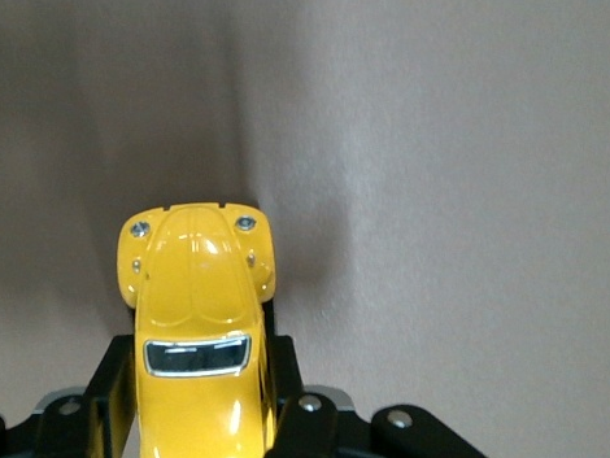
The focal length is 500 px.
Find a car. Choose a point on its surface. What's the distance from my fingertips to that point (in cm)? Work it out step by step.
Where the fingertips would meet: at (203, 358), depth: about 16.4 cm
Car: at (195, 261), depth: about 13.8 cm
Ahead = object depth - fingertip depth = 13.8 - 16.4 = -2.6 cm
Right of the fingertips: about -0.1 cm
Down from the fingertips: about -3.6 cm
Distance = sqrt(ahead^2 + right^2 + down^2) = sqrt((-2.6)^2 + (-0.1)^2 + (-3.6)^2) = 4.4 cm
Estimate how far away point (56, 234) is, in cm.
16.2
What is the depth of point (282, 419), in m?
0.110
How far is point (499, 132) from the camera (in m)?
0.157
